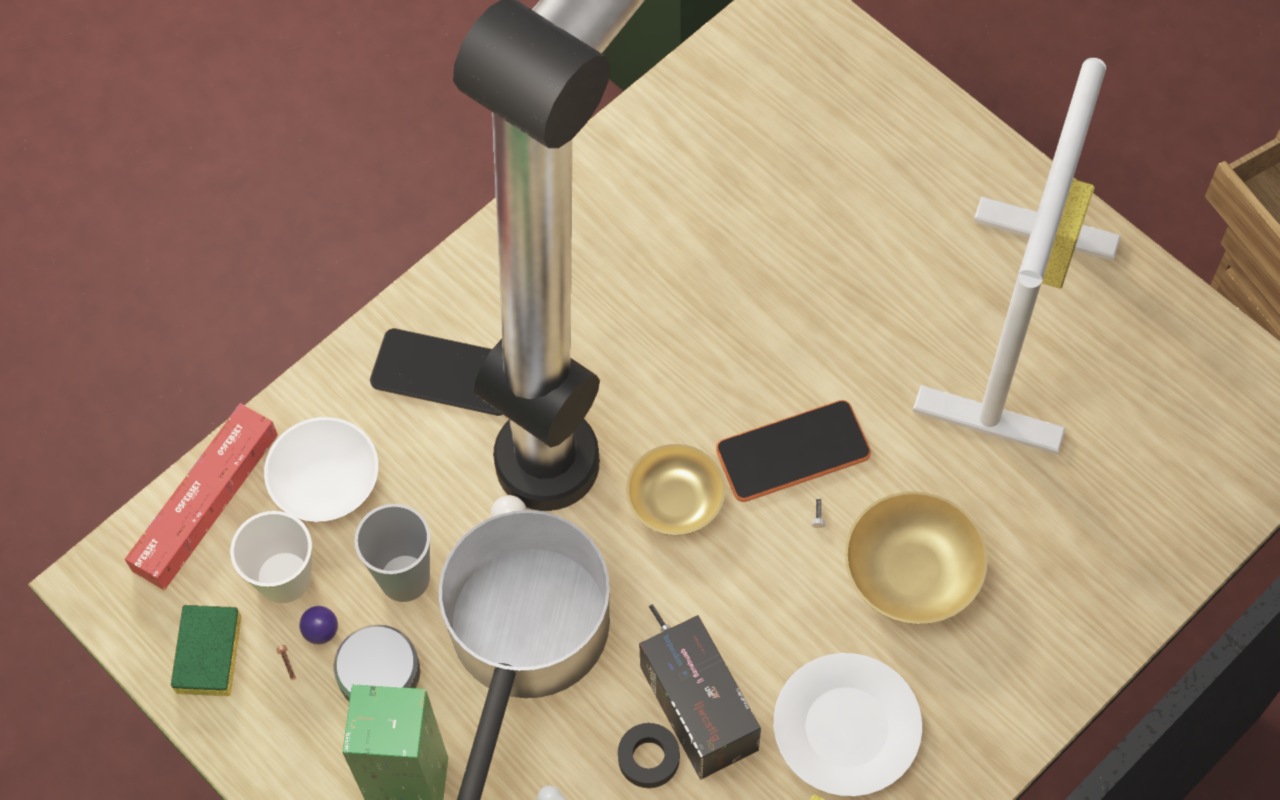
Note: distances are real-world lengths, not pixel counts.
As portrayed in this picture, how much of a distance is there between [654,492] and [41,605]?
1272 mm

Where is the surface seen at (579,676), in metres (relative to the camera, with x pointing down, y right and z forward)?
(0.280, -0.061, 2.240)

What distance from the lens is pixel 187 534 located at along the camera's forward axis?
229.0cm

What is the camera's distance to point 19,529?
3.278m

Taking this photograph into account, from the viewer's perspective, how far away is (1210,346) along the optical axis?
2.406 meters

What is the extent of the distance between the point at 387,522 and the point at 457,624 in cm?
13.1

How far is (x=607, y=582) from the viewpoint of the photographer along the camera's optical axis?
2.197 m

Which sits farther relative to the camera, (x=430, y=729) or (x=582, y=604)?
(x=582, y=604)

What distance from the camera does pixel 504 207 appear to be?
6.174 feet

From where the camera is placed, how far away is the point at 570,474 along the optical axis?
91.13 inches

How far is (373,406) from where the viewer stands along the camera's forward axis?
239.2 cm

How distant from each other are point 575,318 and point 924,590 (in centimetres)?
48.8

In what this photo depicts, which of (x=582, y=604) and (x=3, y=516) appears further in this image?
(x=3, y=516)

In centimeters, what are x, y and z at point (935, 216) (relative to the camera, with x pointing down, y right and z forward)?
(-20.6, 33.2, 248.4)

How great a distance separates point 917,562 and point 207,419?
1423 millimetres

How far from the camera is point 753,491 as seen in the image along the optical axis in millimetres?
2332

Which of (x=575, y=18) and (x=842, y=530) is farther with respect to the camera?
(x=842, y=530)
